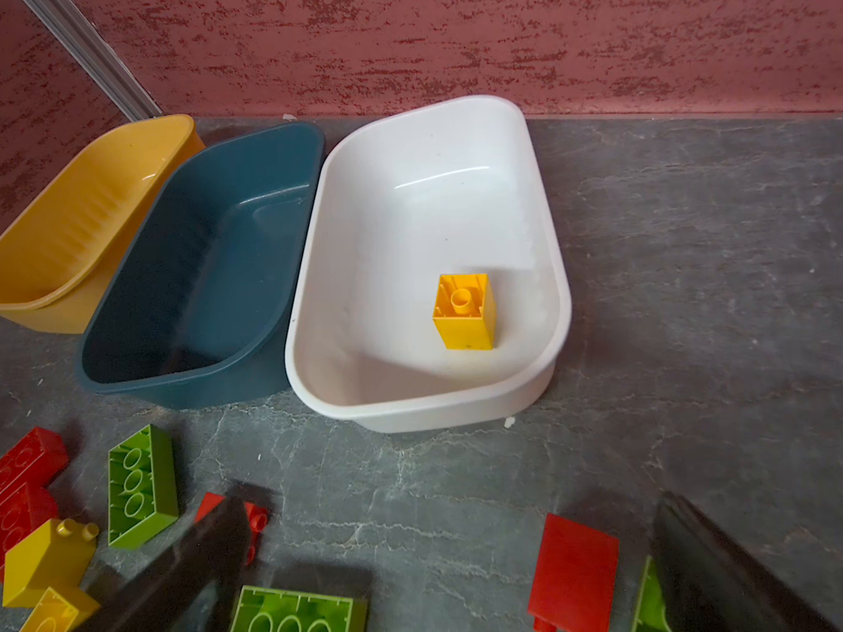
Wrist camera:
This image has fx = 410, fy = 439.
If the green lego near 143,501 and the red lego near 570,603 swapped places, which way would the red lego near 570,603 have to move across the image, left or right? Answer in JSON. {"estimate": "left"}
A gripper starting at the camera moves straight at a fixed speed. Which of the red lego near 570,603 or the green lego near 143,501 takes more time to reach? Answer in JSON. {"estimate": "the green lego"}
If the arm must approach the red lego near 570,603 from the side without crossing over the green lego near 143,501 in the image, should it come from the left or right? Answer in JSON. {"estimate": "right"}
